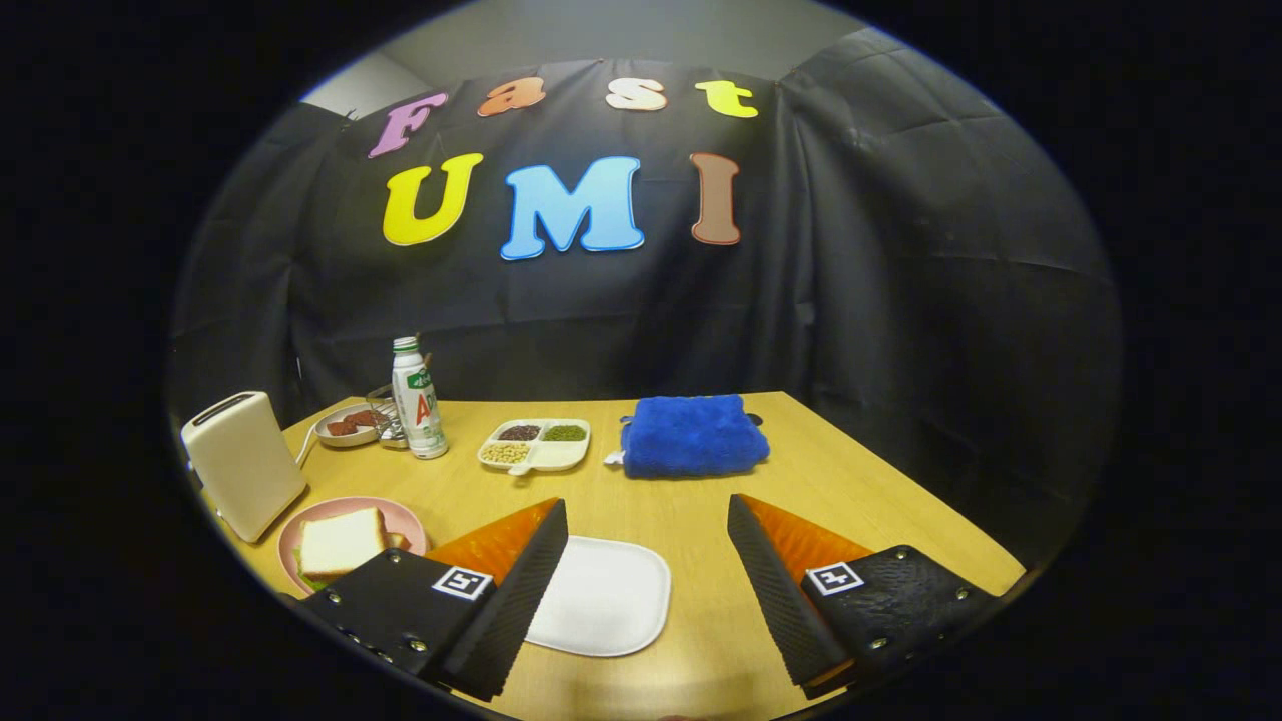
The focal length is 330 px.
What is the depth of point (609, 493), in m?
0.373
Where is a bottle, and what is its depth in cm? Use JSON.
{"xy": [412, 379], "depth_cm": 38.4}
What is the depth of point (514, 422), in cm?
54.0
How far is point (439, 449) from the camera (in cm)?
43.3
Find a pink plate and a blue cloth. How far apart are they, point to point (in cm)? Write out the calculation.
Pink plate: pixel (403, 524), depth ~ 23.7 cm
Blue cloth: pixel (692, 437), depth ~ 40.8 cm
Difference in the image plane ~ 32.9 cm
Depth difference = 40.8 - 23.7 = 17.1 cm
Straight-line distance = sqrt(difference in the image plane**2 + depth difference**2) = sqrt(32.9**2 + 17.1**2) = 37.1 cm
